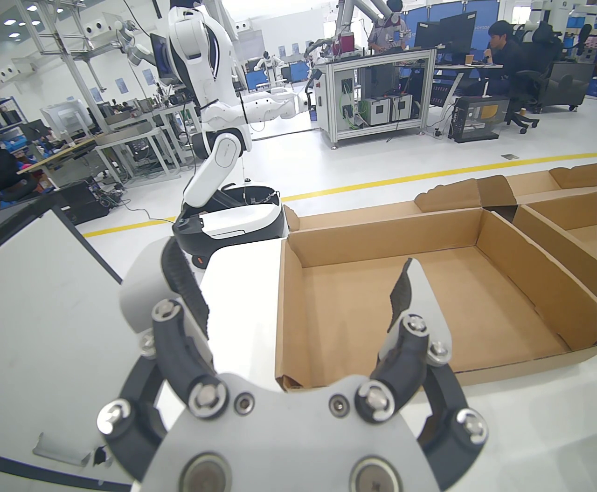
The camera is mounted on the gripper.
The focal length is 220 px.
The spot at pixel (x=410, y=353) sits 73 millimeters from the camera.
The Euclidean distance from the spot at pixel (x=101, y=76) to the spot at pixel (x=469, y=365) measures 6340 millimeters.
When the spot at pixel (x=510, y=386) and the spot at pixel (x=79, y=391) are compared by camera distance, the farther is the spot at pixel (x=79, y=391).
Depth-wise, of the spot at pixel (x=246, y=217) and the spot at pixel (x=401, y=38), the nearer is the spot at pixel (x=246, y=217).
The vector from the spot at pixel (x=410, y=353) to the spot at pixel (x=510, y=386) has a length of 248 millimeters.
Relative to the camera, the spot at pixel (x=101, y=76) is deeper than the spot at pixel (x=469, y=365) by 3692 millimeters.
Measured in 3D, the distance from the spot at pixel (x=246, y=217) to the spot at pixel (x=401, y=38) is 3106 millimeters.
